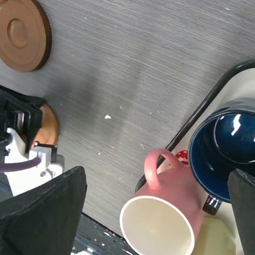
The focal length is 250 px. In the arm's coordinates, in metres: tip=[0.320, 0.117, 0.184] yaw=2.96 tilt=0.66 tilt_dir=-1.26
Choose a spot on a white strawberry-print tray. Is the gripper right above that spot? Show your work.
White strawberry-print tray: at (243, 66)
Going straight down, the gripper lands at: (190, 135)
Error right in the image ≈ 0.038 m
Error up in the image ≈ 0.060 m
Image right, in the arm's axes = (cos(yaw), sin(yaw)) = (cos(2.96), sin(2.96)) = (-0.984, 0.181)
Image up, in the arm's axes = (-sin(yaw), cos(yaw)) = (-0.181, -0.984)
Move = error right × image right + error up × image up = 0.038 × (-0.984, 0.181) + 0.060 × (-0.181, -0.984) = (-0.048, -0.052) m
New position = tip + move = (0.320, 0.117) + (-0.048, -0.052) = (0.272, 0.065) m
Length of the move = √((-0.048)² + (-0.052)²) = 0.071 m
Lined up (within 0.02 m)? 0.071 ≥ 0.02, so no
